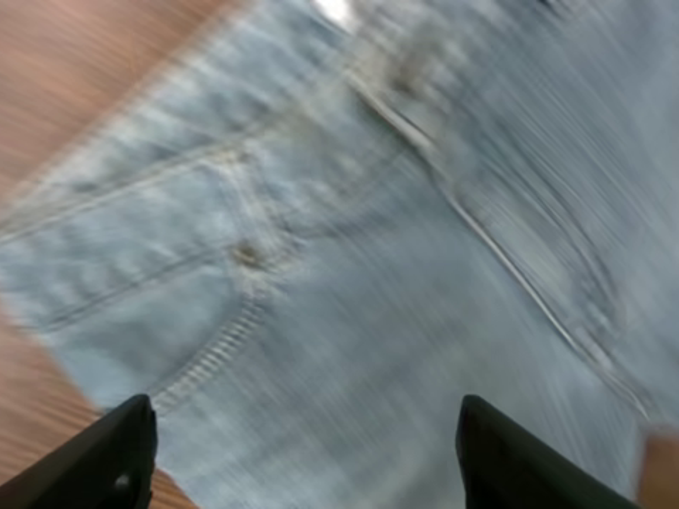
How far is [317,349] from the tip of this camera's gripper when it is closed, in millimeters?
136

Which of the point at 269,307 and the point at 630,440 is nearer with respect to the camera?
the point at 269,307

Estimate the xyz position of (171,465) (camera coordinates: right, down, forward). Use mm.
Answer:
(-89, 113, 238)

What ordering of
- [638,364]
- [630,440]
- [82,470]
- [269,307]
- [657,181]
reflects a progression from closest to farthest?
[82,470] < [269,307] < [657,181] < [638,364] < [630,440]

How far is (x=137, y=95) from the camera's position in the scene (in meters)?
0.172

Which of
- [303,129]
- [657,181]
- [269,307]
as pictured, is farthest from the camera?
[657,181]

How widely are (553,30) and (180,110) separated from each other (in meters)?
0.160

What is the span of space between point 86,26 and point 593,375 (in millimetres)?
309

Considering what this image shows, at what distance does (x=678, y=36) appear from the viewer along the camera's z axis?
0.697ft

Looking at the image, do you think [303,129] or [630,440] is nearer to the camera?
[303,129]

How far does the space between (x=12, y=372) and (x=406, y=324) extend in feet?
0.620

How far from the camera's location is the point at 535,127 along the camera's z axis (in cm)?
21.3

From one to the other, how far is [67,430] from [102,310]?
7.0cm

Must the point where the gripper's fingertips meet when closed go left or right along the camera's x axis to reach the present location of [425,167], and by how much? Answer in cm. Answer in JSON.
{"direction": "right", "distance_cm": 4.5}

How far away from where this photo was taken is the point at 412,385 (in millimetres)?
251

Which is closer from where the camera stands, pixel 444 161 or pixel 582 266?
pixel 444 161

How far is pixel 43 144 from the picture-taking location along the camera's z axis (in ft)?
0.560

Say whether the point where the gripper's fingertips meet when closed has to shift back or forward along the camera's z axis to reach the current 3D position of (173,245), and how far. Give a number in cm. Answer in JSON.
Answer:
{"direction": "forward", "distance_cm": 10.1}

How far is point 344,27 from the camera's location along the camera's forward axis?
0.593 feet

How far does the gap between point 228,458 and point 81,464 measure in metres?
0.198

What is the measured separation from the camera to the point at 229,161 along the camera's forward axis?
7.44 inches

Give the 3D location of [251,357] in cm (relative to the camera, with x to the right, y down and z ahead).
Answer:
(-4.4, 5.0, 22.4)

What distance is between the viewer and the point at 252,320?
0.217 m

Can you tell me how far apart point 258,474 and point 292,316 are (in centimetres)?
10.0

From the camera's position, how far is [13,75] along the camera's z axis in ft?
0.526

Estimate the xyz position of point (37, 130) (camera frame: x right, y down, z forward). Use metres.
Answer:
(-0.116, -0.048, 0.169)

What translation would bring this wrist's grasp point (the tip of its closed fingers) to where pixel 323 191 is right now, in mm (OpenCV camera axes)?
(-1, -62, 107)
